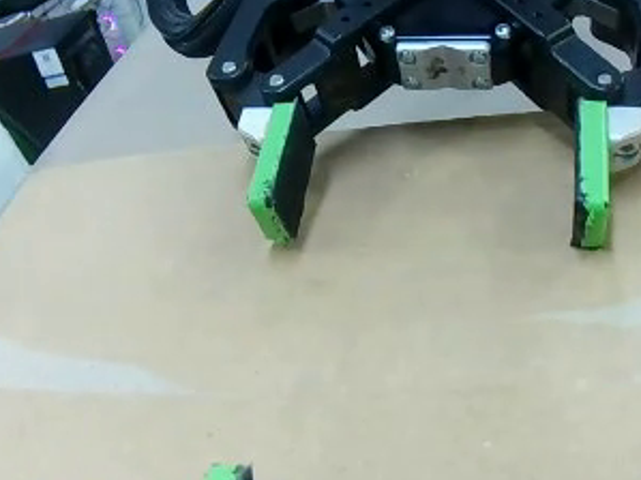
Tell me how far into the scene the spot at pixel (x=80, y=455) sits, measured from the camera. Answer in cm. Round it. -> It's 18 cm away.
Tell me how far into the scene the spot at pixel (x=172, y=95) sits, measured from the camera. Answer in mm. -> 596 mm from the camera.
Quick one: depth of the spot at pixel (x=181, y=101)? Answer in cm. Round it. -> Maybe 58 cm.
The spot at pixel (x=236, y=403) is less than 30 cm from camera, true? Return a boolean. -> true
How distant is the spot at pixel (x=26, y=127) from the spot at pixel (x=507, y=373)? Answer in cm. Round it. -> My estimate is 211 cm.
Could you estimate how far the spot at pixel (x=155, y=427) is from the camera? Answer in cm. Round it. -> It's roughly 18 cm from the lens.
